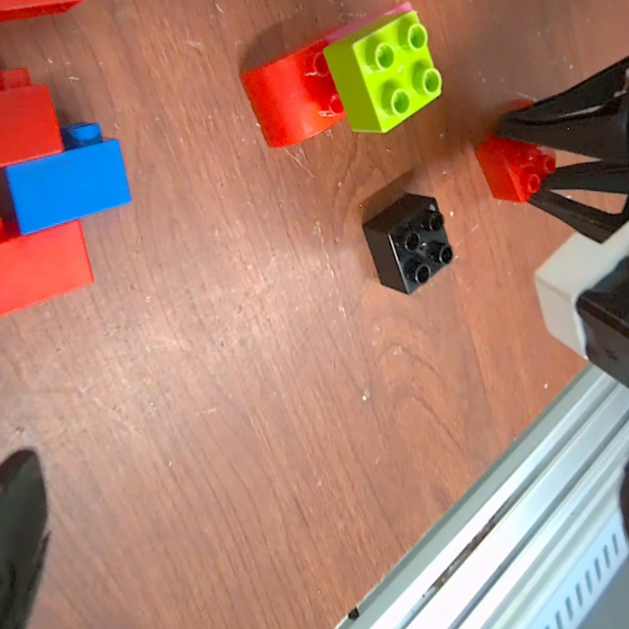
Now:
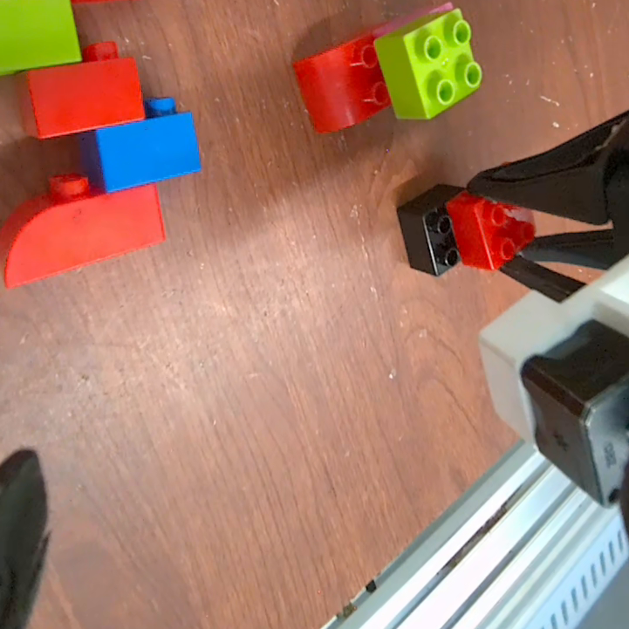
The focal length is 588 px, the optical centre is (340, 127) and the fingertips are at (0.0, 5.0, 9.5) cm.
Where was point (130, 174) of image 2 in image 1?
[48, 214]
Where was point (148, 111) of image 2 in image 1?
[68, 142]
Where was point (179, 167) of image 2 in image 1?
[106, 201]
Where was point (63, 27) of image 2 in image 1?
out of view
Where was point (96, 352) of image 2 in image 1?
[31, 400]
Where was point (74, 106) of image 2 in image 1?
out of view
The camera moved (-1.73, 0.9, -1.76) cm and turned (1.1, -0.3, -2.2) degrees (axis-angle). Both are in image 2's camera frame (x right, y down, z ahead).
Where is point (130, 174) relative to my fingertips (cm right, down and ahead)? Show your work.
Same point in image 1: (48, 214)
Lens distortion: small
Corrected for the turn = (48, 214) rotated by (-1.1, 0.3, 2.2) degrees = (48, 214)
Disparity in x = 48 - 130 = -82 px
Pixels from centre = 48 - 340 = -292 px
Depth = (focal length · move right - pixels from centre · move ahead) / disparity = (588 · (-1.73) - (-292) · (-1.76)) / (-82) = (-1017.24 - 513.92) / (-82) = -1531.16 / (-82) = 18.7 cm
Right of the camera = (x - centre x) · depth / focal length = (130 - 340) · 18.7 / 588 = -6.7 cm
Down from the camera = (y - centre y) · depth / focal length = (174 - 127) · 18.7 / 588 = 1.5 cm
Offset = (right, down, depth) - fingertips = (-6.7, 1.5, 18.7) - (0.0, 5.0, 9.5) = (-6.7, -3.5, 9.2) cm
Between the fingers? no
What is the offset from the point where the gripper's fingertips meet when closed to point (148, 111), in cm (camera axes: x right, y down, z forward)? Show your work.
Same point in image 1: (68, 142)
Lens distortion: small
Corrected for the turn = (68, 142) rotated by (-1.1, 0.3, 2.2) degrees = (71, 143)
Disparity in x = 71 - 148 = -77 px
Pixels from centre = 71 - 340 = -269 px
Depth = (focal length · move right - pixels from centre · move ahead) / disparity = (588 · (-1.73) - (-269) · (-1.76)) / (-77) = (-1017.24 - 473.44) / (-77) = -1490.68 / (-77) = 19.4 cm
Right of the camera = (x - centre x) · depth / focal length = (148 - 340) · 19.4 / 588 = -6.3 cm
Down from the camera = (y - centre y) · depth / focal length = (111 - 127) · 19.4 / 588 = -0.5 cm
Offset = (right, down, depth) - fingertips = (-6.3, -0.5, 19.4) - (0.0, 5.0, 9.5) = (-6.3, -5.5, 9.9) cm
Between the fingers? no
